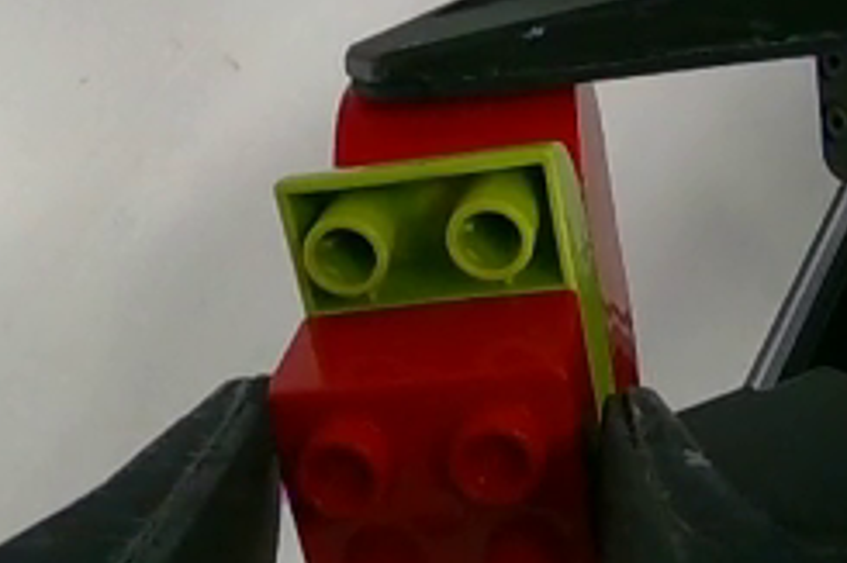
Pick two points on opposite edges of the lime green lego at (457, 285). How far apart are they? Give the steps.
True size ~ 3.2 cm
Edges: (305, 305), (593, 268)
Size in the image = sqrt((593 - 305)**2 + (305 - 268)**2) = 290 px
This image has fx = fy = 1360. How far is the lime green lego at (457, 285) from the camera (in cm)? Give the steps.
Depth = focal length * true size / size in the image = 1360 * 3.2 / 290 = 15.0 cm
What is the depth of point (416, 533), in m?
0.141
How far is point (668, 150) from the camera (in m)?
0.468
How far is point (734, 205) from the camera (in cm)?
49.1
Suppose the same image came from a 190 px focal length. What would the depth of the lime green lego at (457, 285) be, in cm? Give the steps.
Depth = focal length * true size / size in the image = 190 * 3.2 / 290 = 2.1 cm
